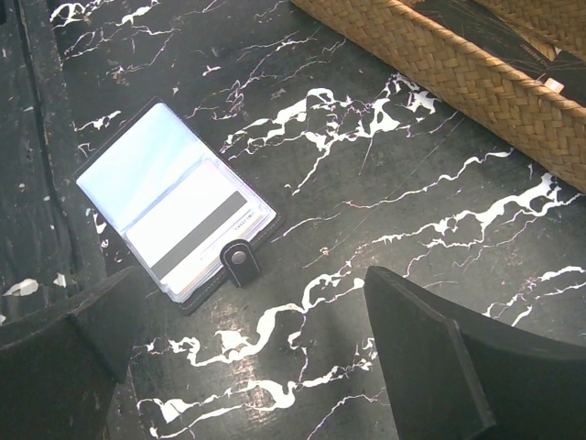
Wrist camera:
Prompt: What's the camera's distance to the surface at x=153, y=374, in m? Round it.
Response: 0.27m

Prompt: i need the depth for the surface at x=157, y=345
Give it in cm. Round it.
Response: 28cm

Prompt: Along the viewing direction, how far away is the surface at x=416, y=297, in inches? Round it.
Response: 4in

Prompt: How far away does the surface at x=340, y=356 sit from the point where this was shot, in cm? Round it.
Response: 27cm

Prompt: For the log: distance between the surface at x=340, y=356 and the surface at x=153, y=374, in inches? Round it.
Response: 5in

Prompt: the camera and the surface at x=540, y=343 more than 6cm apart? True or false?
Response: true

